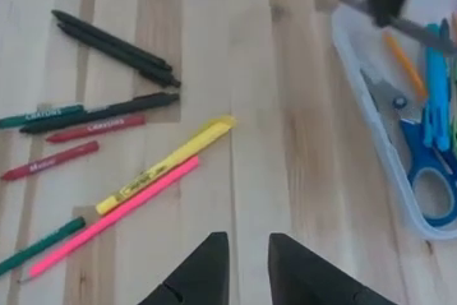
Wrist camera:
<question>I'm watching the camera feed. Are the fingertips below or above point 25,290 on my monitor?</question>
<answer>Above</answer>
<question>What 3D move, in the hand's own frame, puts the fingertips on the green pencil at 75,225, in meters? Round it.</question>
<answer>Left by 0.12 m, down by 0.10 m and forward by 0.20 m</answer>
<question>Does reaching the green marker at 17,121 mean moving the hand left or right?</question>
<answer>Left</answer>
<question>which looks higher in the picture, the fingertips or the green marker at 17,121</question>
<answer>The green marker at 17,121</answer>
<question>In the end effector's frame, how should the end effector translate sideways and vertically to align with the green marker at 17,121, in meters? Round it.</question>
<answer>Left by 0.18 m and down by 0.03 m</answer>
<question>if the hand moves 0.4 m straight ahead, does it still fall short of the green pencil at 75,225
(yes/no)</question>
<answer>No</answer>
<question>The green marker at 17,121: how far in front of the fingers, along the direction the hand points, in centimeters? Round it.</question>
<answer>27 cm</answer>
